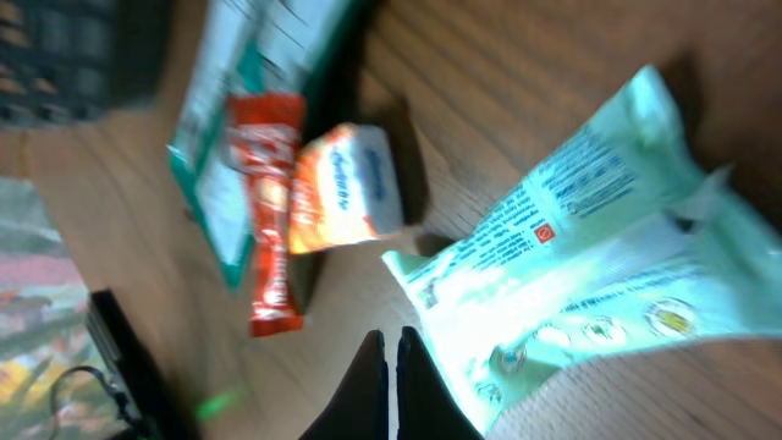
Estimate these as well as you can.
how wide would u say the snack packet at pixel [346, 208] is 5.2 centimetres
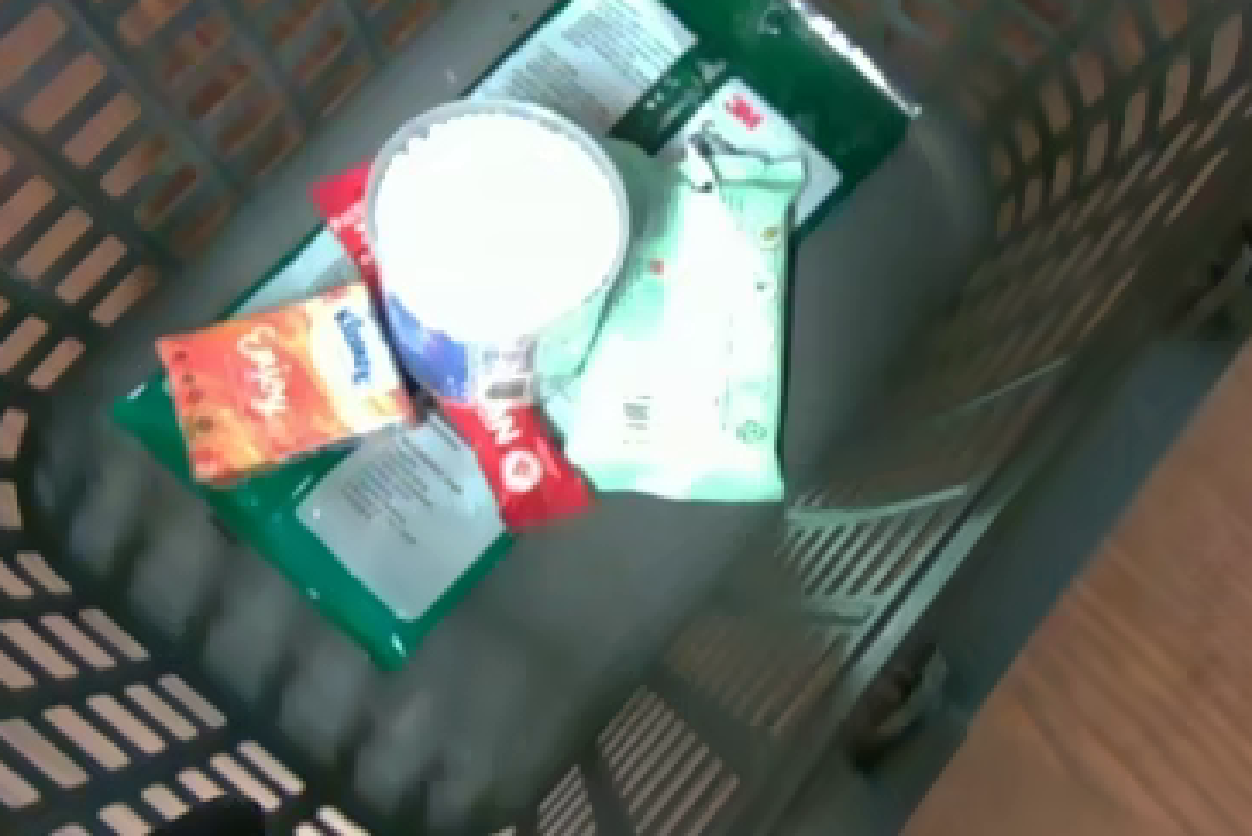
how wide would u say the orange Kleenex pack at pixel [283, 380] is 5.0 centimetres
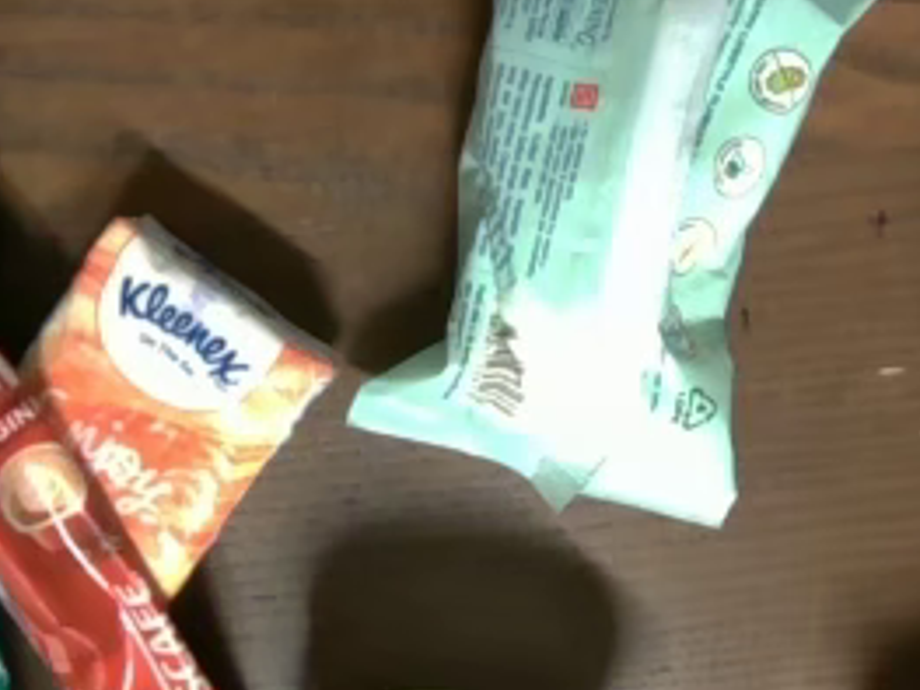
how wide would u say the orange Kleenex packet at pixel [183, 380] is 5.0 centimetres
